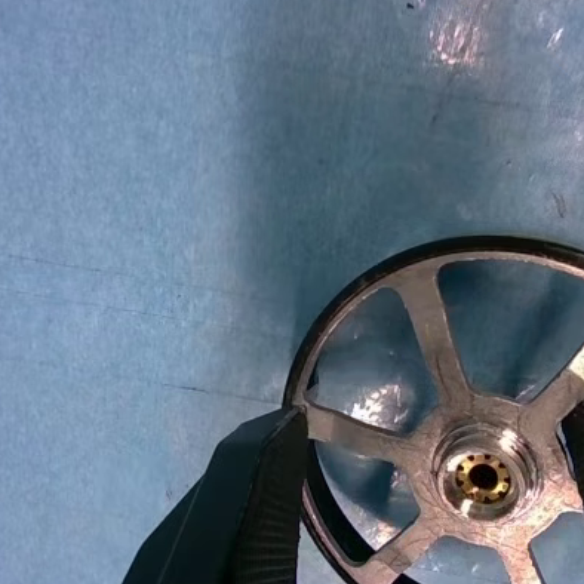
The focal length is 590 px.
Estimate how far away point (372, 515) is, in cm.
13.4
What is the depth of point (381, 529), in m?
0.14
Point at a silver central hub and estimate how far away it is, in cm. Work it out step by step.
Pixel: (485, 466)
Endpoints: (435, 471), (537, 471)
Apparent span = 537 - 435 = 102 px
True span ≈ 1.8 cm
Distance from the camera = focal length × true span / apparent span = 590 × 1.8 / 102 = 10.4 cm
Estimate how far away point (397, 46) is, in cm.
10.5
